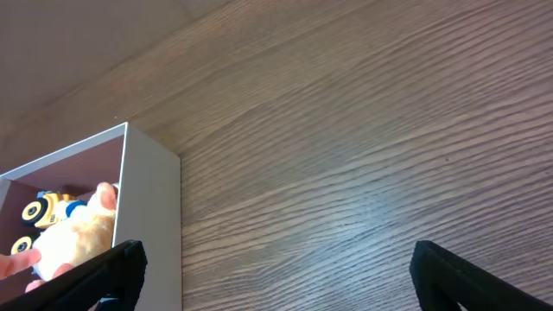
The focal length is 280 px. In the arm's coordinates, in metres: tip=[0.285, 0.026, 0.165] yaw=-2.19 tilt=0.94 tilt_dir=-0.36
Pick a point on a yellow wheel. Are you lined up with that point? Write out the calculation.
Yellow wheel: pixel (35, 210)
Spot straight below the gripper: (340, 281)
Offset right in the picture ≈ -0.342 m
Offset up in the picture ≈ 0.075 m
Picture right, in the arm's axes = (cos(yaw), sin(yaw)) = (cos(-2.19), sin(-2.19)) = (-0.580, -0.814)
Picture up, in the arm's axes = (-sin(yaw), cos(yaw)) = (0.814, -0.580)
Move = offset right * picture right + offset up * picture up = -0.342 * (-0.580, -0.814) + 0.075 * (0.814, -0.580) = (0.259, 0.235) m
Goal = tip + move = (0.285, 0.026) + (0.259, 0.235) = (0.544, 0.261) m
Length of the move = sqrt(0.259^2 + 0.235^2) = 0.350 m
Lined up (within 0.02 m)? 0.350 >= 0.02, so no
